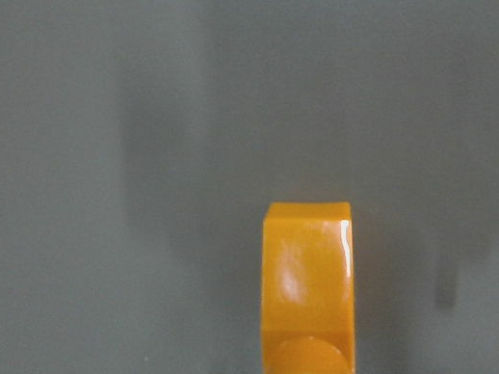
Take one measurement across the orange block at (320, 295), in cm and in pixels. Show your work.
True size ≈ 3.1 cm
Edge pixels: (261, 295), (354, 295)
Size in pixels = 354 − 261 = 93 px
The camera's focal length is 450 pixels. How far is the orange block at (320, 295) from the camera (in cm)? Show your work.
Distance from the camera = focal length × true size ÷ size in pixels = 450 × 3.1 ÷ 93 = 15.0 cm
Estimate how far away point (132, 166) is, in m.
0.175
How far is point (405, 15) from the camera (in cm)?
15.7
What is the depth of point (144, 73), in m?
0.167
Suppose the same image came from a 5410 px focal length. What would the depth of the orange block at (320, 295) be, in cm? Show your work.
Distance from the camera = focal length × true size ÷ size in pixels = 5410 × 3.1 ÷ 93 = 180.3 cm
